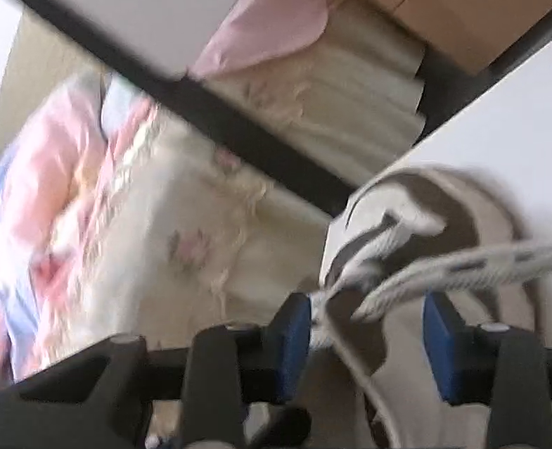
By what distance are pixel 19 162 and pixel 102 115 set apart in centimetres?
23.7

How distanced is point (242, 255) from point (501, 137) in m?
0.36

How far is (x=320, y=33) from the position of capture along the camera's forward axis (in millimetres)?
945

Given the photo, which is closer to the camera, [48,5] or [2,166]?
[48,5]

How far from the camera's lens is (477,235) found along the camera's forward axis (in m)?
0.24

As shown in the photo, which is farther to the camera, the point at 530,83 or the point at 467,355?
the point at 530,83

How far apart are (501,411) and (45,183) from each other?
114.6 cm

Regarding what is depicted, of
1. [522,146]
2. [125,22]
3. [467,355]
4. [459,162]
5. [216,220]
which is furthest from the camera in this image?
[216,220]

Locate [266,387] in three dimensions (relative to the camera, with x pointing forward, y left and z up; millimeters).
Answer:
(88, 2, -28)

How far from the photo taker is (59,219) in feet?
3.52

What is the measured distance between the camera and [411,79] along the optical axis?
3.315 feet

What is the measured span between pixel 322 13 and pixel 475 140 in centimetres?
74.7

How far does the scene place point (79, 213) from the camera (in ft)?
3.23

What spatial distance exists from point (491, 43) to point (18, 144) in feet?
3.66

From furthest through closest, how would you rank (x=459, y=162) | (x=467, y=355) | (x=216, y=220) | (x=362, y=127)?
(x=362, y=127), (x=216, y=220), (x=459, y=162), (x=467, y=355)

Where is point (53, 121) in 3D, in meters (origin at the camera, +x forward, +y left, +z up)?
(1.113, 0.519, 0.222)

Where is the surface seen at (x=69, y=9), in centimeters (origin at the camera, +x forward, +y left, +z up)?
(39.8, 18.3, 17.6)

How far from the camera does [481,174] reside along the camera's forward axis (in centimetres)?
31.9

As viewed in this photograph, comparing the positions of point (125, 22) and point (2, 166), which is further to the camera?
point (2, 166)

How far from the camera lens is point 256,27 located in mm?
864

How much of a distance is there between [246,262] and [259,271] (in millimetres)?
18

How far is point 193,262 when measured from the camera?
579 millimetres

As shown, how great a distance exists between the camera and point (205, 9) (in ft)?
1.21
